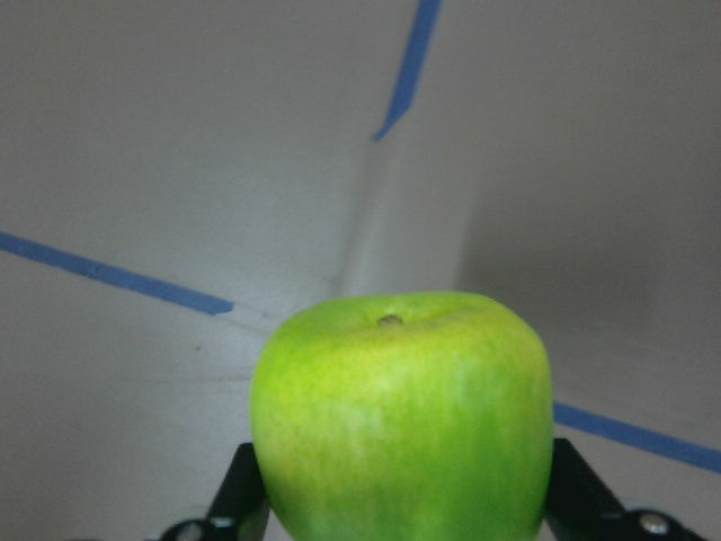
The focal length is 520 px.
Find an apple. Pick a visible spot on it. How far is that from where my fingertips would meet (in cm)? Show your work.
Where the fingertips would meet: pixel (401, 459), depth ≈ 16.0 cm
Apple: pixel (401, 417), depth ≈ 11.9 cm
Forward = object depth − fingertip depth = 11.9 − 16.0 = -4.1 cm
Right of the fingertips ≈ -0.3 cm
Down from the fingertips ≈ -2.4 cm
Total distance = √(forward² + right² + down²) = √((-4.1)² + (-0.3)² + (-2.4)²) = 4.8 cm
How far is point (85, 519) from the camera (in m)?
0.294
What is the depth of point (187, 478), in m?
0.278
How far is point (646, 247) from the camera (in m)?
0.221
